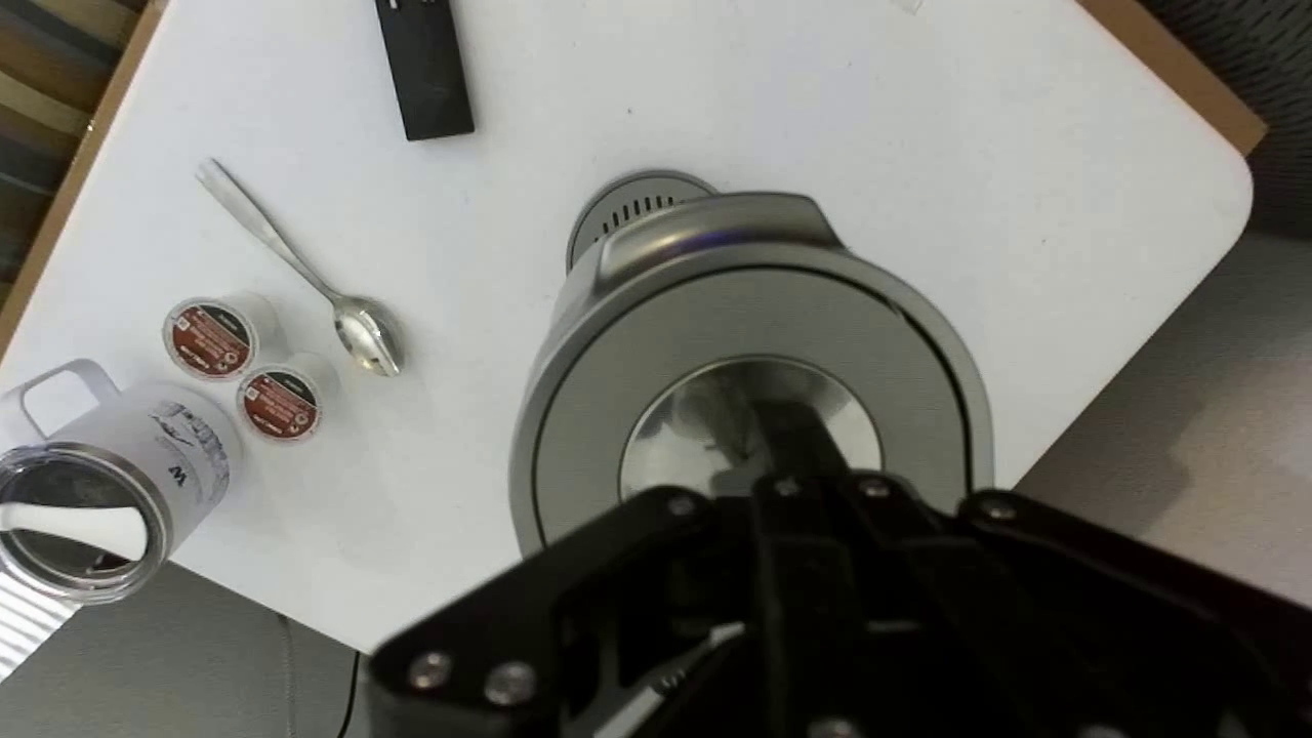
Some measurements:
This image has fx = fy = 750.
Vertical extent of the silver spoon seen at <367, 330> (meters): 0.02
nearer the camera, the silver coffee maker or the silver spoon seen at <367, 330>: silver coffee maker
